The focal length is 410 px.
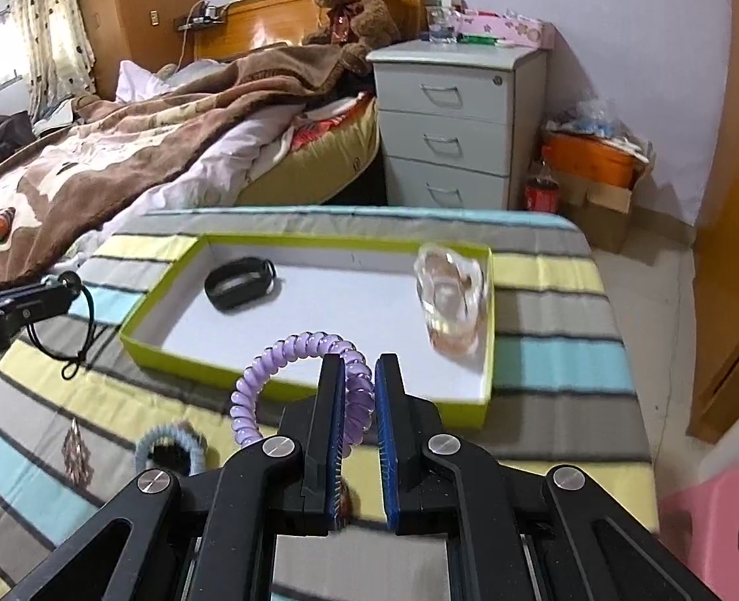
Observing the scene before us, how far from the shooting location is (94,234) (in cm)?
59.5

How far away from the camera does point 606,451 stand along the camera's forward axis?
21.0 cm

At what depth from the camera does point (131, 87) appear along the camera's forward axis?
157.6 centimetres

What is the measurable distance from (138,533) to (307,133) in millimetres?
1049

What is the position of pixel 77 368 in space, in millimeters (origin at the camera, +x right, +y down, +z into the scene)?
(-265, 69, 296)

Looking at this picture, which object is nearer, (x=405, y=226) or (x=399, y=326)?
(x=399, y=326)

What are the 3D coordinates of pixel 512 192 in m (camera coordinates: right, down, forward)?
(0.392, -0.289, 1.028)

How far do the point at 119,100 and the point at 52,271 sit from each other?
1.698 metres

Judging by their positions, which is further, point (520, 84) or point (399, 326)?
point (520, 84)

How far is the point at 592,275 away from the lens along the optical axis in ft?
1.081

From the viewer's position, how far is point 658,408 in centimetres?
71.6

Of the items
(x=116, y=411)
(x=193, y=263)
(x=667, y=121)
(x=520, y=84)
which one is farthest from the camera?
(x=667, y=121)

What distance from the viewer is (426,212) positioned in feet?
1.409

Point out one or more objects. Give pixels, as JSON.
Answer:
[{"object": "lilac spiral coil hair tie", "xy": [287, 357]}]

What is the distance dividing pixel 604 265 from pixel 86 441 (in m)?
1.269

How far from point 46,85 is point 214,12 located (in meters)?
1.323

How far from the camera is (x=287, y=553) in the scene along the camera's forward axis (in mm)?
189

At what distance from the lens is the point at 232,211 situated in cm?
47.7
